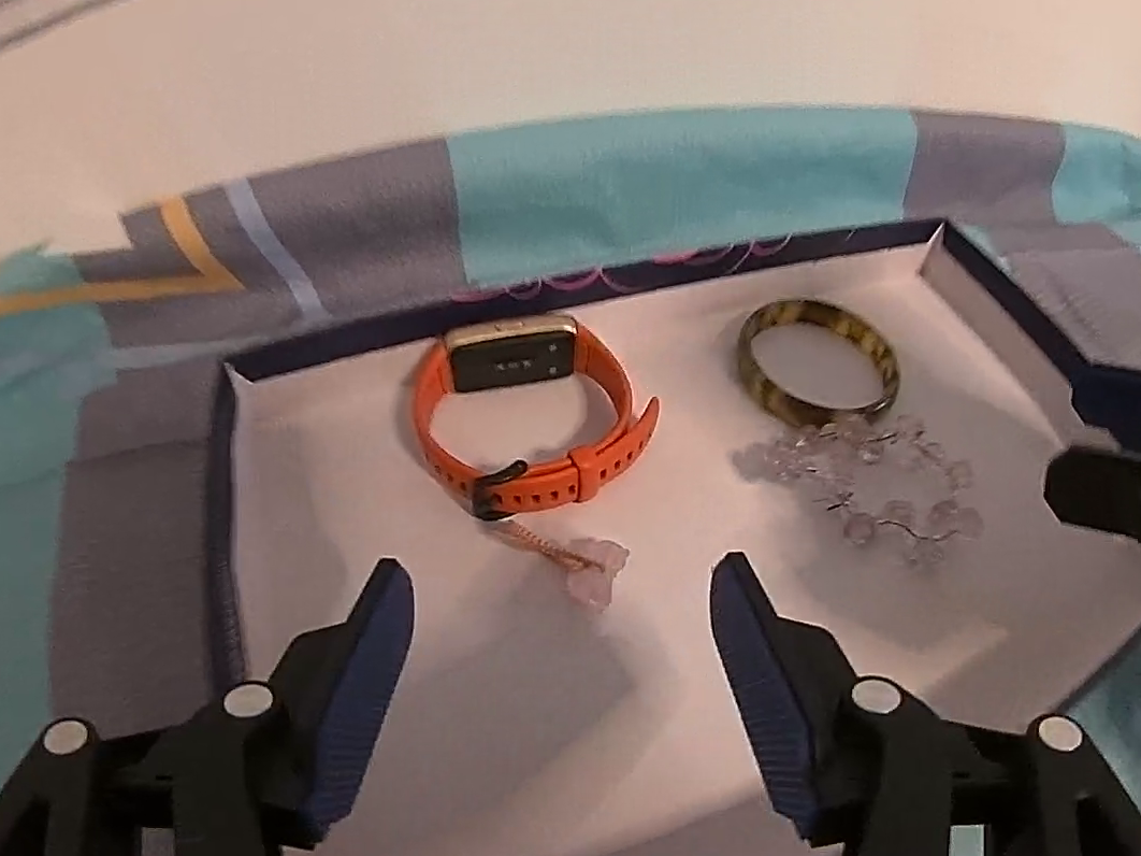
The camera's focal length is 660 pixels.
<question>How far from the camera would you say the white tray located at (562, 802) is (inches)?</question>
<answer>5.3 in.</answer>
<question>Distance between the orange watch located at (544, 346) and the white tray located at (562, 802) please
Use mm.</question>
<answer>134 mm.</answer>
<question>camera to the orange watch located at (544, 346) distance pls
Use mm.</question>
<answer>210 mm.</answer>
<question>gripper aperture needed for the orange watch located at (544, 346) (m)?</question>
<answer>0.067 m.</answer>
